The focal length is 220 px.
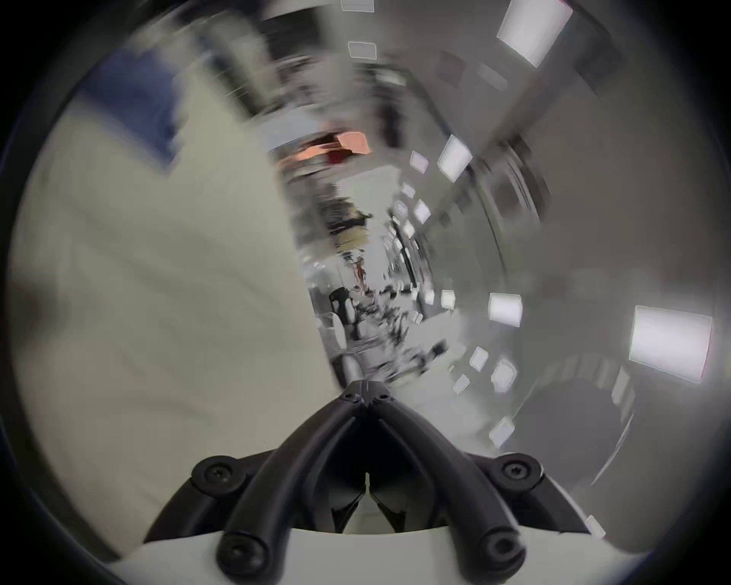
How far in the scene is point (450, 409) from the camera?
2895mm

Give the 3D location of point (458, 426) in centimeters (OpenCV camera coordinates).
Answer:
(126.6, 182.0, 242.7)

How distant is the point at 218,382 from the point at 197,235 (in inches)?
10.67

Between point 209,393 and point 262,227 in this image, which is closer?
point 209,393

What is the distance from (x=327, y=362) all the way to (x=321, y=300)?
244.1cm

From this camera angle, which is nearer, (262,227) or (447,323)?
(262,227)

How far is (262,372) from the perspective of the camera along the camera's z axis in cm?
45.2

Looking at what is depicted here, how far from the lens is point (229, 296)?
396 mm

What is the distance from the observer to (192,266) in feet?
0.97

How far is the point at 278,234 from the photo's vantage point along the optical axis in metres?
0.81

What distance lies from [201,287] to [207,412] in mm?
210

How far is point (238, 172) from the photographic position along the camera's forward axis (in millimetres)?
537

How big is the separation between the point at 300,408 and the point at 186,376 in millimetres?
453

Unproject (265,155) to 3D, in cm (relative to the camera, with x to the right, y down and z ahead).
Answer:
(-49.2, -68.1, 85.9)

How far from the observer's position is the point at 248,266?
1.672ft

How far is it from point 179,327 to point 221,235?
0.825ft

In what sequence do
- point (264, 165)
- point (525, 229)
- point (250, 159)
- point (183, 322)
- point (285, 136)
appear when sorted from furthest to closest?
point (525, 229), point (285, 136), point (264, 165), point (250, 159), point (183, 322)

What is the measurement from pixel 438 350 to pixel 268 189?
263.3 centimetres

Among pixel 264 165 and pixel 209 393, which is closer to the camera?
pixel 209 393

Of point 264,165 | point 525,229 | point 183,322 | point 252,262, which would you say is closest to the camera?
point 183,322

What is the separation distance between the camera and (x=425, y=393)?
3.67 metres

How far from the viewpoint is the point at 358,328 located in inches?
203.16

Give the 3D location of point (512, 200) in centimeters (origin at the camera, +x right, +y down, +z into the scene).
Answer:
(229.2, -144.6, 267.4)
